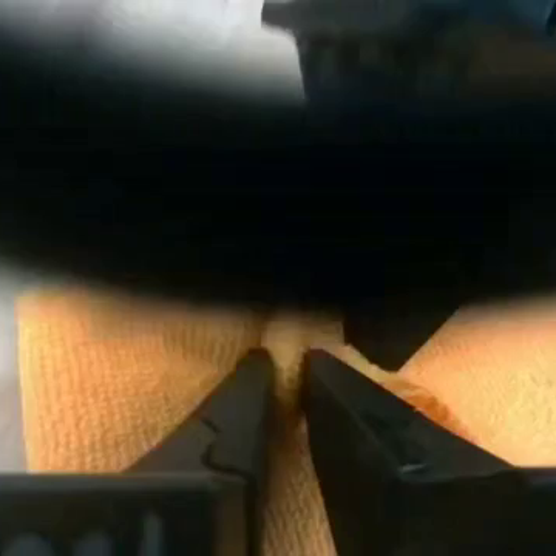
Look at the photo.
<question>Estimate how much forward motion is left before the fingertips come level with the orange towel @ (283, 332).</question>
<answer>~0.013m</answer>
